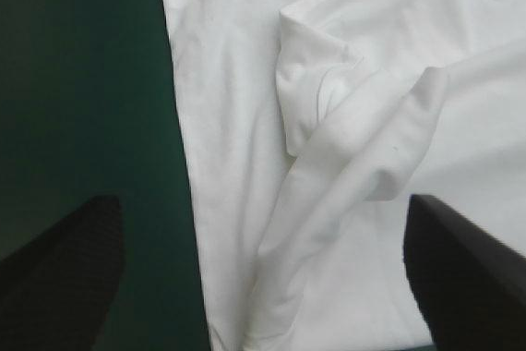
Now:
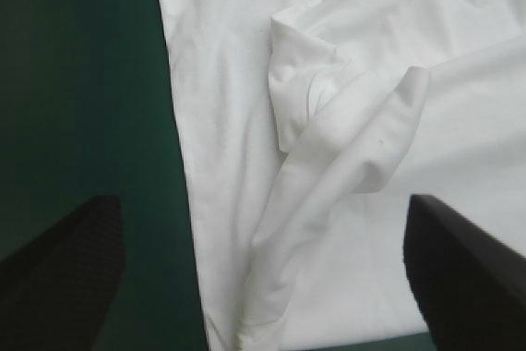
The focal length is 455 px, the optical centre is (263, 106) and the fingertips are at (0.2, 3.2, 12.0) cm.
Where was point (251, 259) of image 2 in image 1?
[257, 268]
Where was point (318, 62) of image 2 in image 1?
[329, 60]
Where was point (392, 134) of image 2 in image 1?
[407, 140]
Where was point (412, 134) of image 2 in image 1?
[429, 140]
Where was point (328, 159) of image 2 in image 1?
[338, 164]
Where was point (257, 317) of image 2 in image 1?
[263, 330]
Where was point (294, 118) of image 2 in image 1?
[303, 120]
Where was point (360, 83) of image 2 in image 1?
[373, 83]
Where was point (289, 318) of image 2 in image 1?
[296, 331]
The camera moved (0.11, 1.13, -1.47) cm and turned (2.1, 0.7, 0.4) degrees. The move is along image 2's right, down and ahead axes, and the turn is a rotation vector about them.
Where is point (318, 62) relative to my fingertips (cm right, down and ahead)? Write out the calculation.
In image 1: (329, 60)
Lens distortion: small
With the camera's turn undone = (329, 60) rotated by (-2.1, -0.7, -0.4) degrees = (323, 76)
Shift in y = 76 - 62 = 14 px
Pixels from centre = 76 - 106 = -30 px
Depth = (focal length * move down - pixels from centre * move ahead) / shift = (455 * 1.13 - (-30) * (-1.47)) / 14 = (514.15 - 44.1) / 14 = 470.05 / 14 = 33.6 cm
Right of the camera = (x - centre x) * depth / focal length = (318 - 263) * 33.6 / 455 = 4.1 cm
Down from the camera = (y - centre y) * depth / focal length = (62 - 106) * 33.6 / 455 = -3.2 cm
Offset = (right, down, depth) - fingertips = (4.1, -3.2, 33.6) - (0.2, 3.2, 12.0) = (3.9, -6.4, 21.6) cm
Between the fingers? no
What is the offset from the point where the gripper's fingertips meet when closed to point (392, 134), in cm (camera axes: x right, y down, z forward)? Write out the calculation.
In image 1: (407, 140)
Lens distortion: small
With the camera's turn undone = (407, 140) rotated by (-2.1, -0.7, -0.4) degrees = (402, 156)
Shift in y = 156 - 134 = 22 px
Pixels from centre = 156 - 106 = 50 px
Depth = (focal length * move down - pixels from centre * move ahead) / shift = (455 * 1.13 - 50 * (-1.47)) / 22 = (514.15 - (-73.5)) / 22 = 587.65 / 22 = 26.7 cm
Right of the camera = (x - centre x) * depth / focal length = (392 - 263) * 26.7 / 455 = 7.6 cm
Down from the camera = (y - centre y) * depth / focal length = (134 - 106) * 26.7 / 455 = 1.6 cm
Offset = (right, down, depth) - fingertips = (7.6, 1.6, 26.7) - (0.2, 3.2, 12.0) = (7.4, -1.6, 14.7) cm
Between the fingers? no
